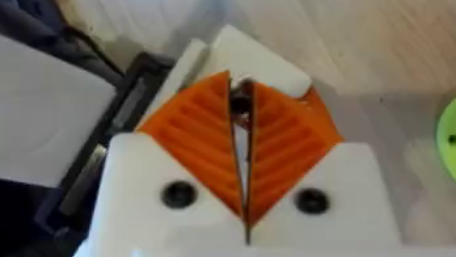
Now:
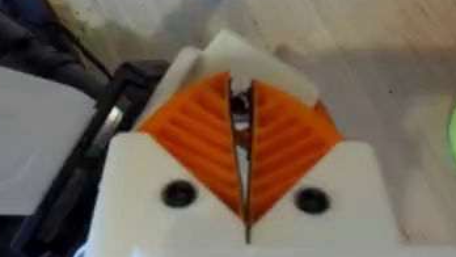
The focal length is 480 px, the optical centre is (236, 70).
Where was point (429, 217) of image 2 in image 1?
[420, 218]
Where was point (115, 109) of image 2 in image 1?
[134, 93]
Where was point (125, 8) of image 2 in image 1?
[136, 24]
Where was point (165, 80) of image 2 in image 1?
[179, 67]
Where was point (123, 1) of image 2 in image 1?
[135, 18]
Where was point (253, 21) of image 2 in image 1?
[254, 35]
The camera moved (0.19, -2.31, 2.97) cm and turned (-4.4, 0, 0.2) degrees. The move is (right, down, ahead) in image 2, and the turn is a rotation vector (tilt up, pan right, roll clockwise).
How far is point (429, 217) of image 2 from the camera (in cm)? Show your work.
Same point in image 1: (420, 218)
Lens distortion: small
Corrected for the turn = (420, 218) rotated by (4.4, 0, -0.2) degrees = (417, 178)
Parallax in y = 178 - 217 = -39 px
Pixels from centre = 178 - 70 = 108 px
Depth = (focal length * move down - pixels from centre * move ahead) / parallax = (480 * (-2.31) - 108 * 2.97) / (-39) = (-1108.8 - 320.76) / (-39) = -1429.56 / (-39) = 36.7 cm
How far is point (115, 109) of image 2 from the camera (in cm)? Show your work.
Same point in image 1: (134, 93)
Lens distortion: small
Corrected for the turn = (134, 93) rotated by (4.4, 0, -0.2) degrees = (134, 56)
Parallax in y = 56 - 109 = -53 px
Pixels from centre = 56 - 70 = -14 px
Depth = (focal length * move down - pixels from centre * move ahead) / parallax = (480 * (-2.31) - (-14) * 2.97) / (-53) = (-1108.8 - (-41.58)) / (-53) = -1067.22 / (-53) = 20.1 cm
